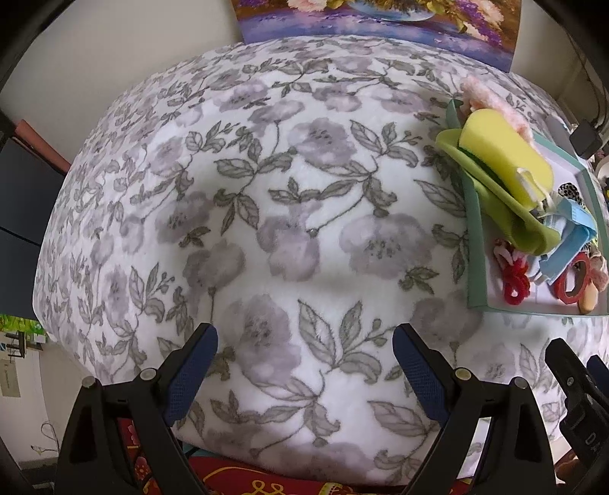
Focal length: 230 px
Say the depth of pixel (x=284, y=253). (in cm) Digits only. 19.5
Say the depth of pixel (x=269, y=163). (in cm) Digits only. 22.2
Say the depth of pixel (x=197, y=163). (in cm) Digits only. 24.1
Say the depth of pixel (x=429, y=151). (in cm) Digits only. 19.9
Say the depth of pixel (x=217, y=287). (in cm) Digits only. 19.6
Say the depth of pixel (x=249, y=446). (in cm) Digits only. 15.3
